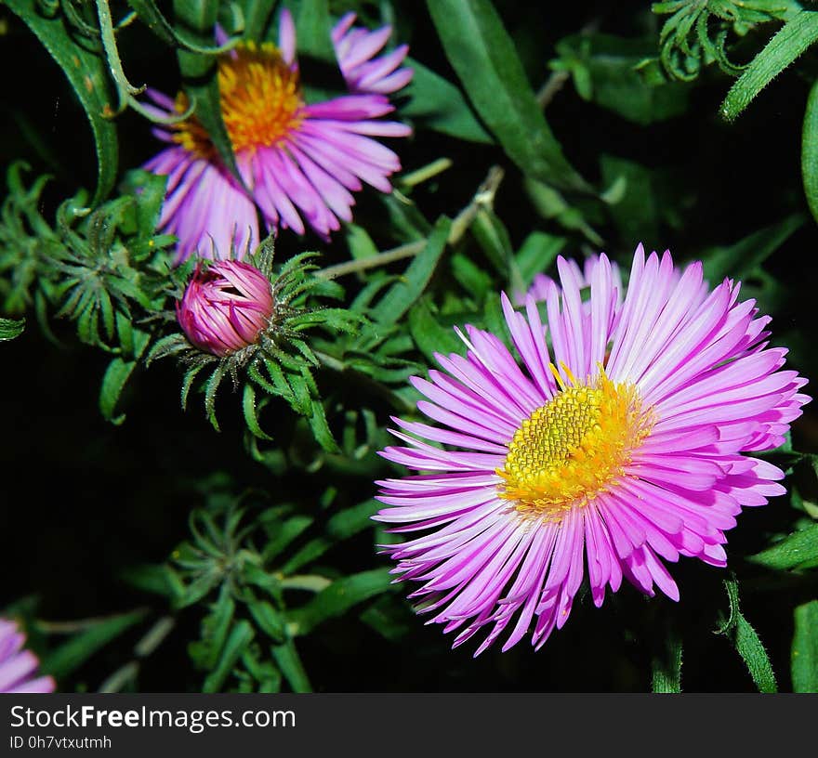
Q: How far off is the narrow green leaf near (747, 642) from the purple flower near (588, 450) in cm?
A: 2.2 centimetres.
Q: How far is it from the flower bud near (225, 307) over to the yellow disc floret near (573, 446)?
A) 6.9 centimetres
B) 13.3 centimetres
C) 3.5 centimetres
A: C
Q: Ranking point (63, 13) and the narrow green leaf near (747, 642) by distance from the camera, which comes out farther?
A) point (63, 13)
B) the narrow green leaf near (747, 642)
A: A
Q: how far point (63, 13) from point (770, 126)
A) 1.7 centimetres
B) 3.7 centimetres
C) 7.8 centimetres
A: C
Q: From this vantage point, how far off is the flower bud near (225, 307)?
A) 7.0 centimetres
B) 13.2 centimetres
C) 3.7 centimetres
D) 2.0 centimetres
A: B
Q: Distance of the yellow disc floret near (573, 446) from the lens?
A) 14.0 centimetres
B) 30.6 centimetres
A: A
